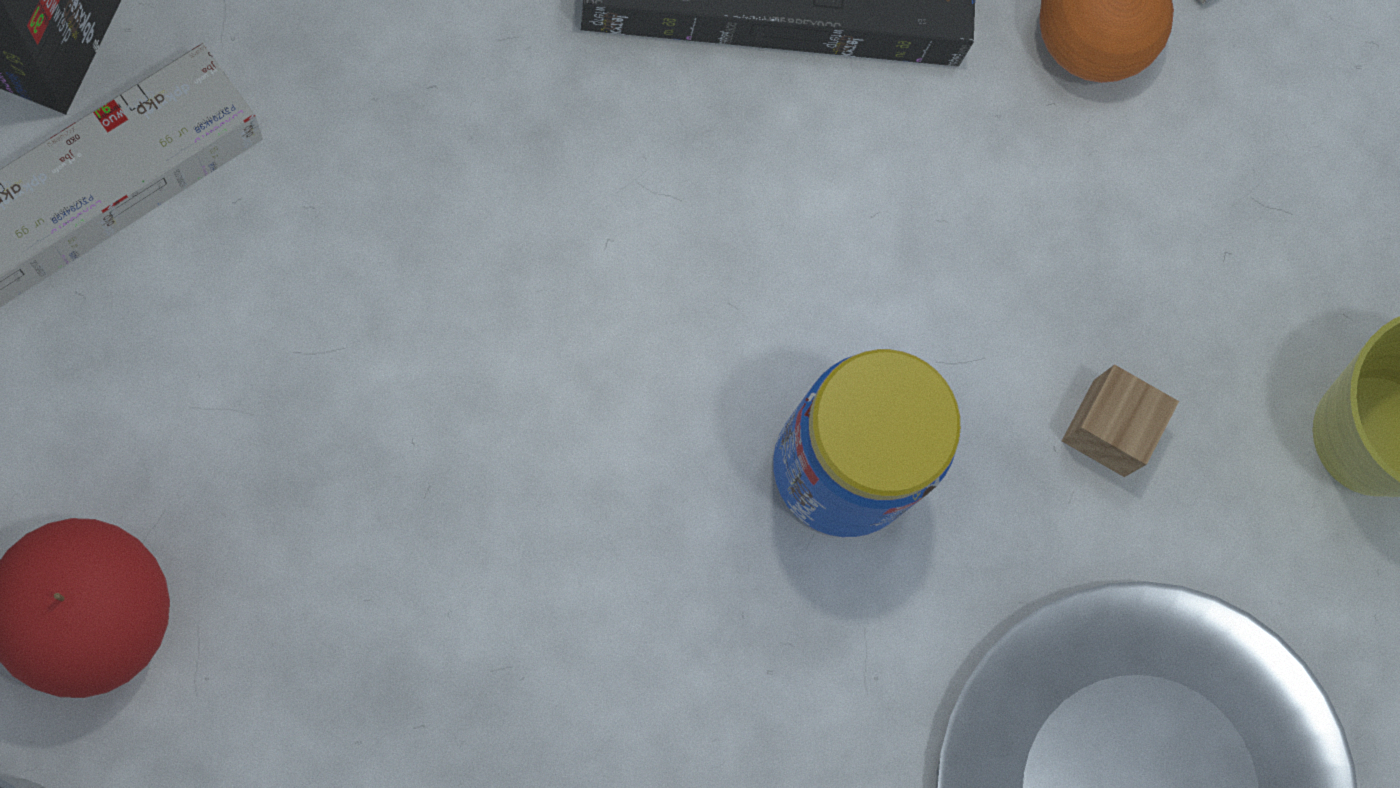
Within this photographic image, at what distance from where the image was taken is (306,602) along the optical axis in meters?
0.984

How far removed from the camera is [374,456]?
3.284ft

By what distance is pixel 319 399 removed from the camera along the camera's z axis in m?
1.004

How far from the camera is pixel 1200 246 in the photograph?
1.065 m

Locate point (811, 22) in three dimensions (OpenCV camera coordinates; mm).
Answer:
(55, -182, 1032)

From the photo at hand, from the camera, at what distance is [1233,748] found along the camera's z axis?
101.0 centimetres

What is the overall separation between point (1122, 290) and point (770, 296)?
0.178 meters

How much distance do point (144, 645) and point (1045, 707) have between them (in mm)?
417

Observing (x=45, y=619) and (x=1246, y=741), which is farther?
(x=1246, y=741)

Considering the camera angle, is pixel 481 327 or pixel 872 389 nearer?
pixel 872 389

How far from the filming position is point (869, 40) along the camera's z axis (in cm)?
104.5

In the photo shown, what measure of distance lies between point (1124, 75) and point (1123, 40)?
0.024 metres

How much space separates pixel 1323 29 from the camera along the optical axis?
1.097 m

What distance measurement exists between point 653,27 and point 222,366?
0.268 meters

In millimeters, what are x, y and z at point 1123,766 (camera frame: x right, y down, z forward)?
(201, 177, 1002)

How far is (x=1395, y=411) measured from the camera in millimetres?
1053

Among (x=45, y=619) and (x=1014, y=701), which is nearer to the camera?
(x=45, y=619)
